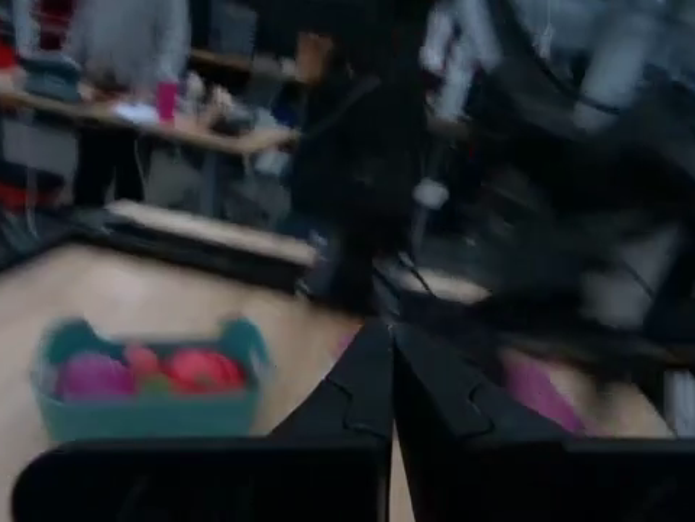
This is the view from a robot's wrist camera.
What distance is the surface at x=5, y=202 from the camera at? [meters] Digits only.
2.269
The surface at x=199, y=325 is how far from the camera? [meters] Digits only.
0.484
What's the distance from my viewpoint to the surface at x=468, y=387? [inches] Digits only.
2.8
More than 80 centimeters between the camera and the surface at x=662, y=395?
No.
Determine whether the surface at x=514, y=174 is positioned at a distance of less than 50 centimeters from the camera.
Yes.
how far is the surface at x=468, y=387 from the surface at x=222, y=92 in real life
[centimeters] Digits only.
219.4
